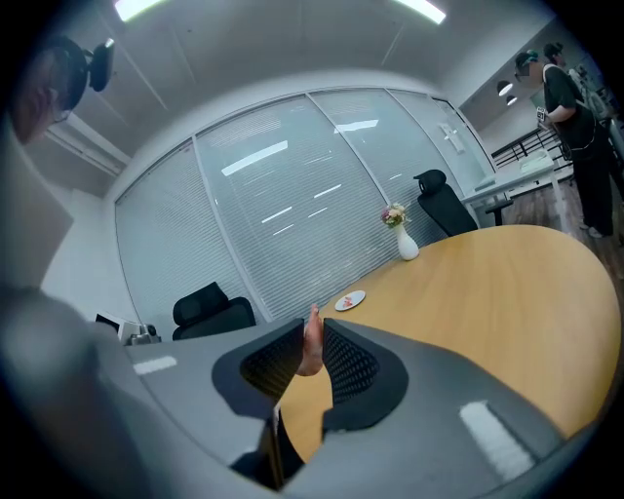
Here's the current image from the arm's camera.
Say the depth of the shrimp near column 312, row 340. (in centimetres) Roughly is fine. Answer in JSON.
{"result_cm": 11}
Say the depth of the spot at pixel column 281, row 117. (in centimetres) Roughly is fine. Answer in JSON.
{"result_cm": 100}
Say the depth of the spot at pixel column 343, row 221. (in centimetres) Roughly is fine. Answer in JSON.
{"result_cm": 97}
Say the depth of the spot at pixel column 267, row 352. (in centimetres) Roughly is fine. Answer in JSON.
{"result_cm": 7}
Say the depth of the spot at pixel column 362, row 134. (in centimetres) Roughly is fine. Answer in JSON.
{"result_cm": 105}
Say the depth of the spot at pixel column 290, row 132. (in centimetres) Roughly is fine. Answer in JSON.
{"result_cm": 99}
